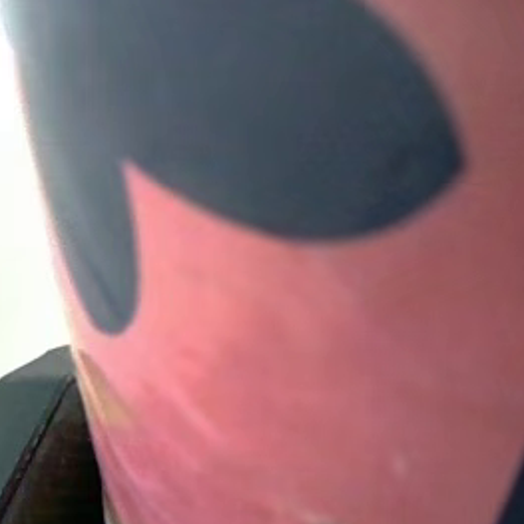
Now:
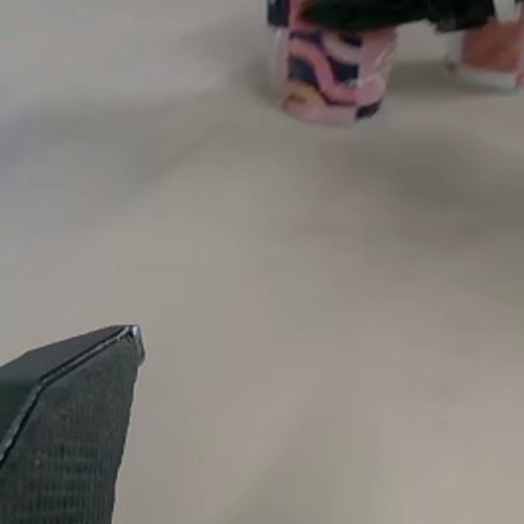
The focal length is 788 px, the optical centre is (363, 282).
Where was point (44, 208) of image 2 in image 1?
out of view
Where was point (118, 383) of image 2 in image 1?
on the gripper
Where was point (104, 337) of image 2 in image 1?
on the gripper
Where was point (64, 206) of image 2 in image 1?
out of view
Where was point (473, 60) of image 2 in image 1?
out of view
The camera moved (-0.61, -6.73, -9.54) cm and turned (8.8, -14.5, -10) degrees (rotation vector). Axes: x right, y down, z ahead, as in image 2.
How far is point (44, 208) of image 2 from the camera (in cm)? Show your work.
Same point in image 1: out of view, so can't triangulate
Depth by eye ≈ 35.6 cm
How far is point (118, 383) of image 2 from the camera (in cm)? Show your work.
Same point in image 1: it moves with the camera, so can't triangulate
Depth by eye ≈ 9.4 cm
